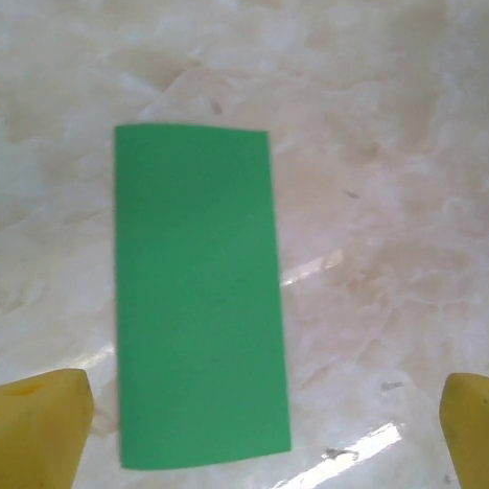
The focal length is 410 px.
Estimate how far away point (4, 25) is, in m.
0.23
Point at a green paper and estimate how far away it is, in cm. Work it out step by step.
Pixel: (202, 350)
Opposite edges: (197, 126), (206, 464)
Size in pixels = √((206 - 197)² + (464 - 126)²) = 338 px
Actual size ≈ 19.8 cm
Distance from the camera = focal length · actual size / size in pixels = 410 · 19.8 / 338 = 24.0 cm
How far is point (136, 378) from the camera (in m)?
0.23
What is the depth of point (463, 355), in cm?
27.3
